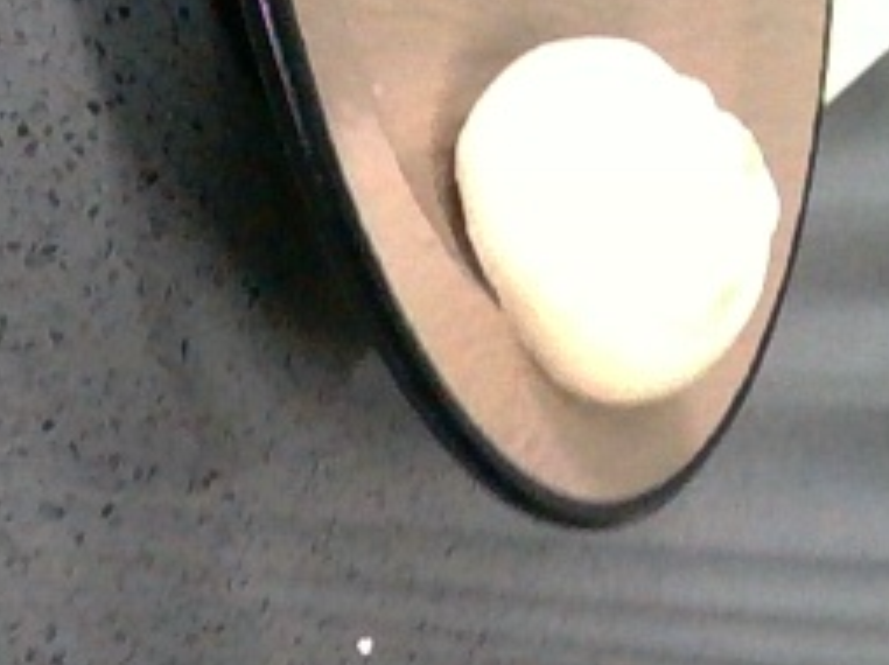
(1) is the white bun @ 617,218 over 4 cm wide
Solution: Yes
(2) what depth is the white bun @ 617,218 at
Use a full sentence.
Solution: The z-distance from the camera to the white bun @ 617,218 is 19.8 cm.
